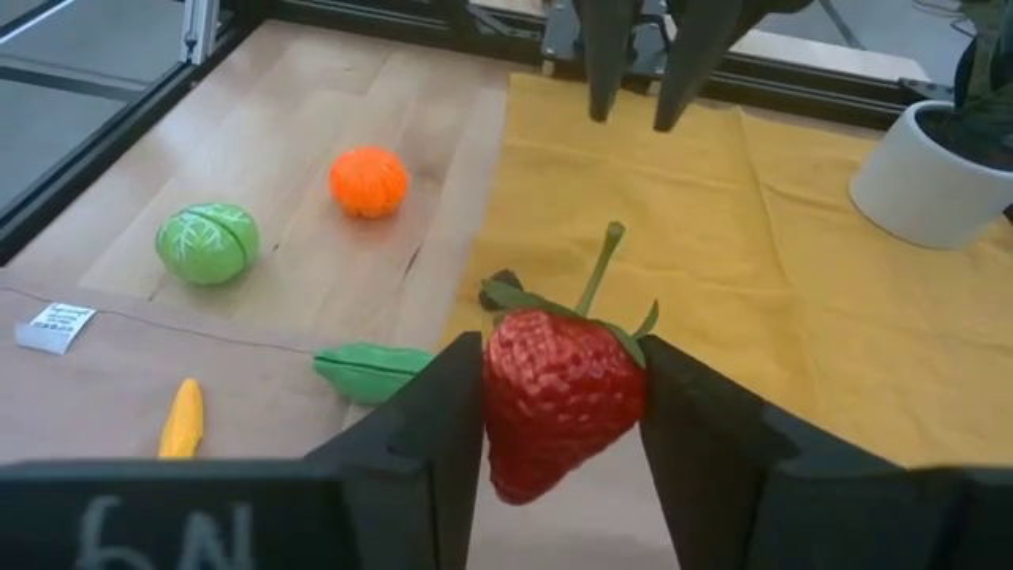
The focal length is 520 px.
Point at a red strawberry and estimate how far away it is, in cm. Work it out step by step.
Pixel: (562, 390)
Endpoints: (483, 365), (645, 361)
Apparent size = sqrt((645 - 483)^2 + (365 - 361)^2) = 162 px
Actual size ≈ 3.0 cm
Depth = focal length * actual size / apparent size = 520 * 3.0 / 162 = 9.6 cm
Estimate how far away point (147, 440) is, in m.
0.244
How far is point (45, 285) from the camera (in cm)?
29.3
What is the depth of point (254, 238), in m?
0.305
